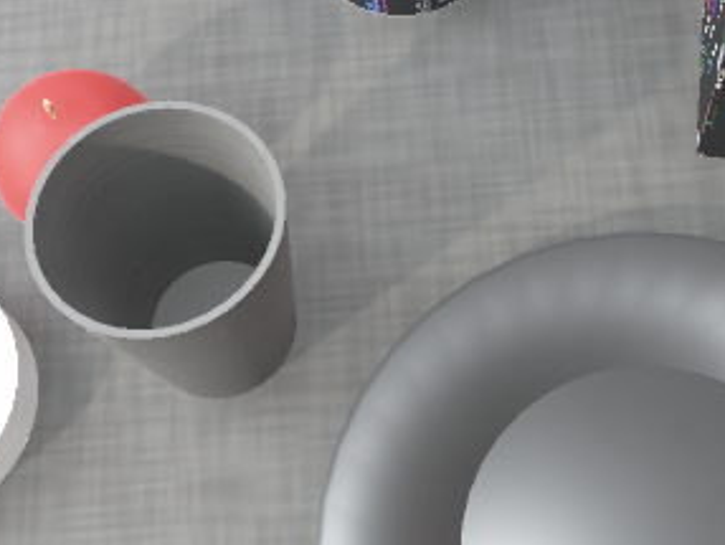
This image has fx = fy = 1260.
In camera coordinates, the cup at (171, 244) has a depth of 51.6 centimetres.
From the viewpoint of this photo, pixel (112, 193) is 47.4 centimetres away.
Pixel (191, 209) lies at roughly 50.1 centimetres from the camera.
A straight line from pixel (191, 209) to the cup at (171, 244) would be 2.2 centimetres long.
